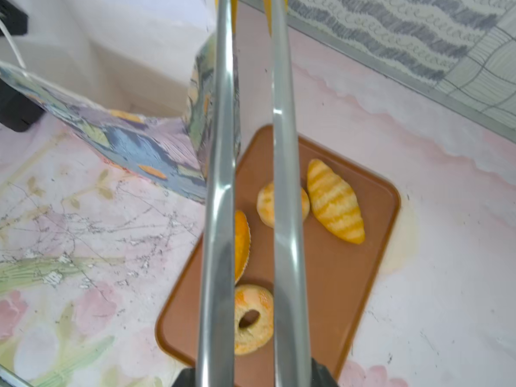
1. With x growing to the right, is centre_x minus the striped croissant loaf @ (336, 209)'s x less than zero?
Yes
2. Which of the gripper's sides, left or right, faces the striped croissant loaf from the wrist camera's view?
Right
